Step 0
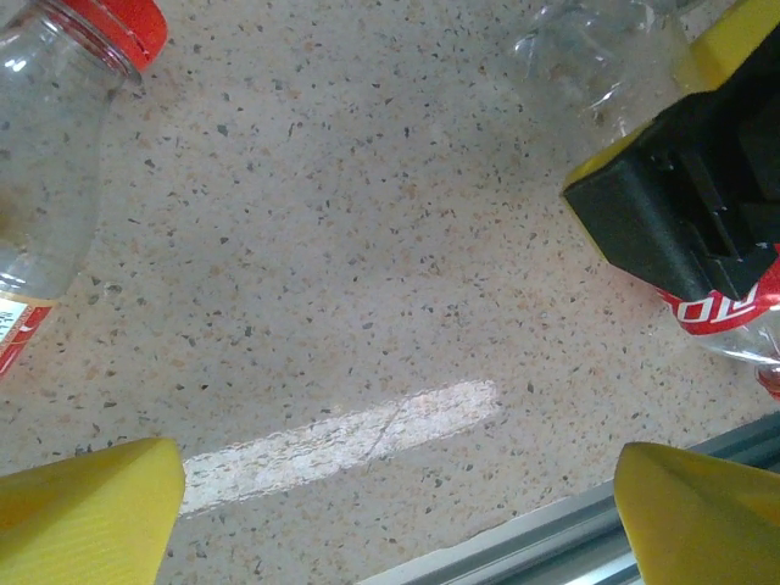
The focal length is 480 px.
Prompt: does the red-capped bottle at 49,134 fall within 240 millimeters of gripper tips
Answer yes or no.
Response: yes

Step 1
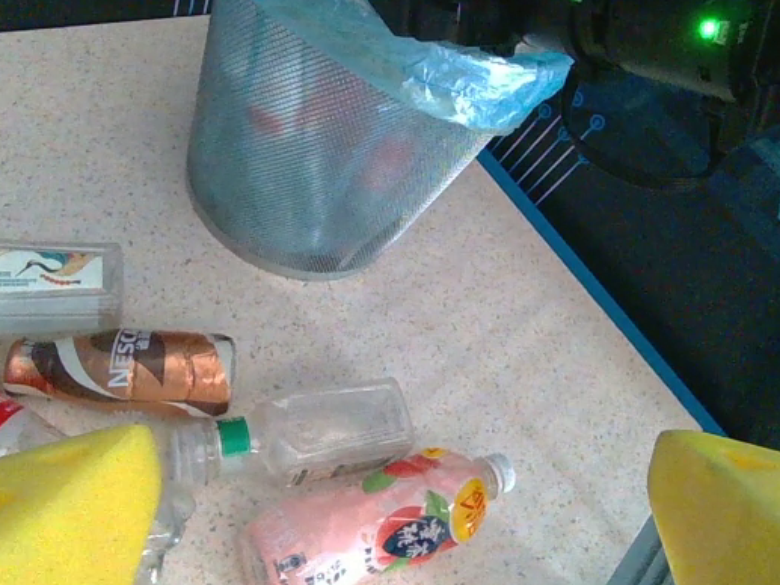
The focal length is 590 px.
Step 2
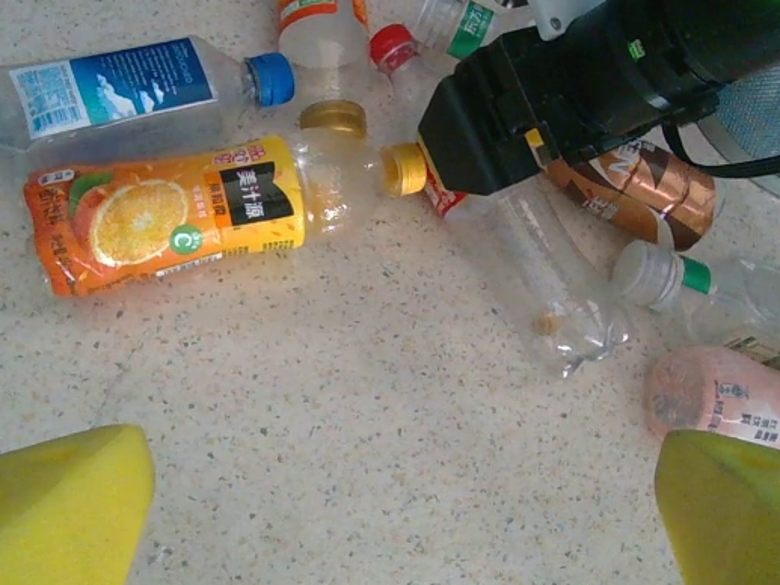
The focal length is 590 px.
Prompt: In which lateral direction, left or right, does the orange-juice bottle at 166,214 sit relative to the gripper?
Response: left

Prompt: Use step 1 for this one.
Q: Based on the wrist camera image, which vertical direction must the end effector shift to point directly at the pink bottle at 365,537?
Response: down

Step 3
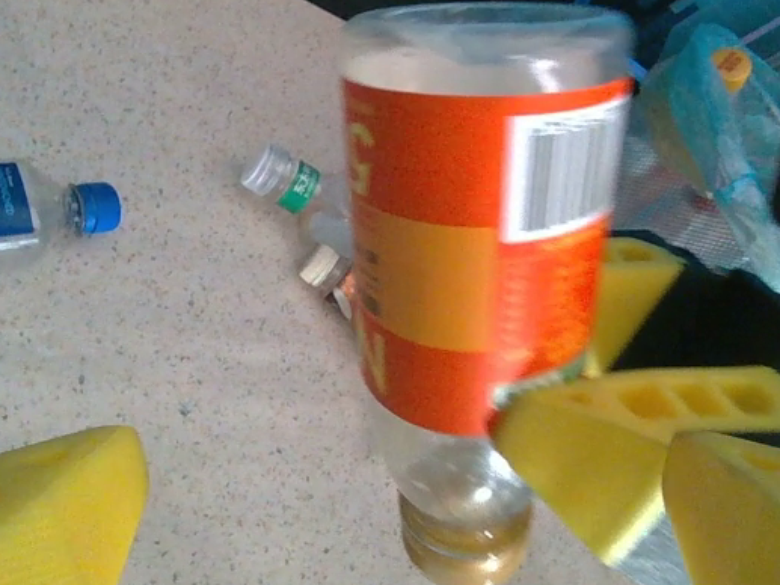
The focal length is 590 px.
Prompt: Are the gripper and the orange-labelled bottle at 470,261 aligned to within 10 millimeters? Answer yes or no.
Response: no

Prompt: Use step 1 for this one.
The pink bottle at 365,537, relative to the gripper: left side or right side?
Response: left

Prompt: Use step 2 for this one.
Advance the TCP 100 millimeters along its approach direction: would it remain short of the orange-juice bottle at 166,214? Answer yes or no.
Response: yes

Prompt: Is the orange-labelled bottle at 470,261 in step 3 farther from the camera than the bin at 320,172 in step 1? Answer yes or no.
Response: no

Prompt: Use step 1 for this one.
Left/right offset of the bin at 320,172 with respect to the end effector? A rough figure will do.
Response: left 58 millimeters

